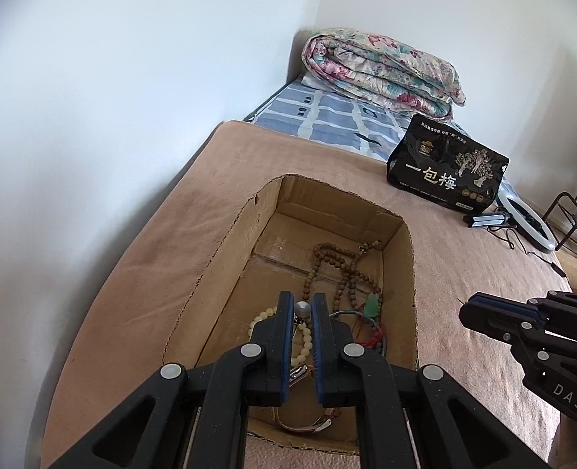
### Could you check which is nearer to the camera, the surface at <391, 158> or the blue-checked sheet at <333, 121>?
the surface at <391, 158>

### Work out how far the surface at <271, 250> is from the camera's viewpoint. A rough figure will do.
29 centimeters

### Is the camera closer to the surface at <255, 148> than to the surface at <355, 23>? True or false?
true

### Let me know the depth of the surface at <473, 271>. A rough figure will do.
34 centimeters

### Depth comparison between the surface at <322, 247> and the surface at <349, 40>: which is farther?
the surface at <349, 40>

